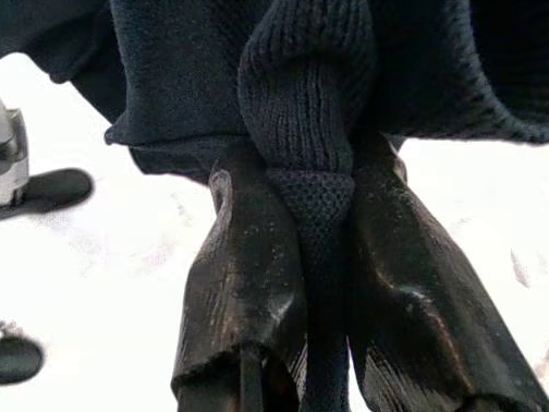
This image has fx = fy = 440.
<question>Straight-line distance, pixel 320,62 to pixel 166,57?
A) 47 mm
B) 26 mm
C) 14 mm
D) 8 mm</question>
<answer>A) 47 mm</answer>
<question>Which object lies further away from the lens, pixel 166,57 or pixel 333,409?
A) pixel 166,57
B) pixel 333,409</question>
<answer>A) pixel 166,57</answer>
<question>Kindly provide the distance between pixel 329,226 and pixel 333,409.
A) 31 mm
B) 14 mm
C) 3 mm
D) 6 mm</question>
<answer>A) 31 mm</answer>
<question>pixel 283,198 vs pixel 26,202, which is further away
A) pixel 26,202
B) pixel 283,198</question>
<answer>A) pixel 26,202</answer>
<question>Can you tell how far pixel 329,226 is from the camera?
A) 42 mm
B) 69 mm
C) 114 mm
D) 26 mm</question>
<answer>B) 69 mm</answer>
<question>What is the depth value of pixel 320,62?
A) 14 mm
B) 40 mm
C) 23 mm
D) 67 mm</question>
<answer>D) 67 mm</answer>
